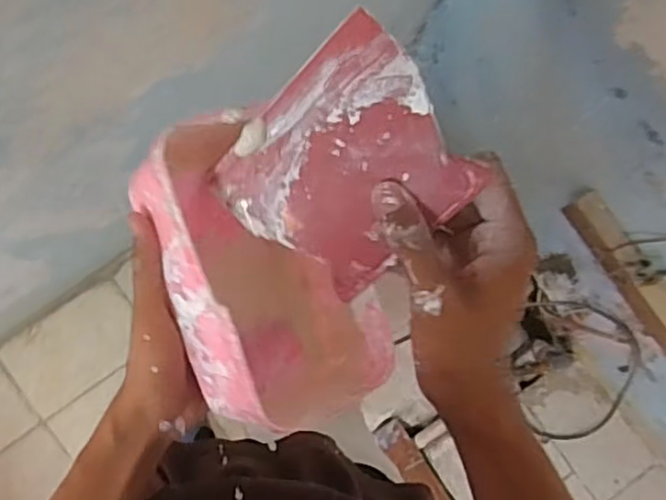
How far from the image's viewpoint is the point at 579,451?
1634 millimetres

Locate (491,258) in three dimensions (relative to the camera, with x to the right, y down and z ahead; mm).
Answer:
(78, 6, 364)

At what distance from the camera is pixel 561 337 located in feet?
5.536

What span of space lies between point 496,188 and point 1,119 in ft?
1.719

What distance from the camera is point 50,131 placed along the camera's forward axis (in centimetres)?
76.9

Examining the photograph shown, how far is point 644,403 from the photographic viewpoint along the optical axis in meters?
1.586

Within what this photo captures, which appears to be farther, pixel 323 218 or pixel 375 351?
pixel 375 351

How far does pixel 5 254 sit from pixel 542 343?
1.153m

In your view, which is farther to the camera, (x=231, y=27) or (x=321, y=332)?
(x=231, y=27)

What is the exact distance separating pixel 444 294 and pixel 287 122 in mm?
122

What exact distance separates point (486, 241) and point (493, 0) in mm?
1022

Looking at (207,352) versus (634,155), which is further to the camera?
(634,155)

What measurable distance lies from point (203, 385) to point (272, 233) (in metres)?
0.107

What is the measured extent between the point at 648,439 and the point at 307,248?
1.508 meters

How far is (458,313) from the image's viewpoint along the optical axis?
34.9 cm

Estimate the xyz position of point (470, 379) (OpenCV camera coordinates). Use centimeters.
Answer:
(7.0, 6.7, 36.2)

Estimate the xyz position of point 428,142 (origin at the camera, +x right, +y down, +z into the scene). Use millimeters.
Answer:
(46, -53, 363)

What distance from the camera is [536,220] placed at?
56.43 inches

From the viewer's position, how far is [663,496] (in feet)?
5.433

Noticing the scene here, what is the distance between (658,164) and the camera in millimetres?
1166

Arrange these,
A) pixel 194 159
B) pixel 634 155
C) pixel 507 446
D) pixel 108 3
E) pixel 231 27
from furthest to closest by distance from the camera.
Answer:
pixel 634 155 > pixel 231 27 > pixel 108 3 > pixel 194 159 > pixel 507 446

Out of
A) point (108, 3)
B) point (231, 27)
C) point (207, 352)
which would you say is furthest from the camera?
point (231, 27)

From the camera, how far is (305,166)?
380 millimetres
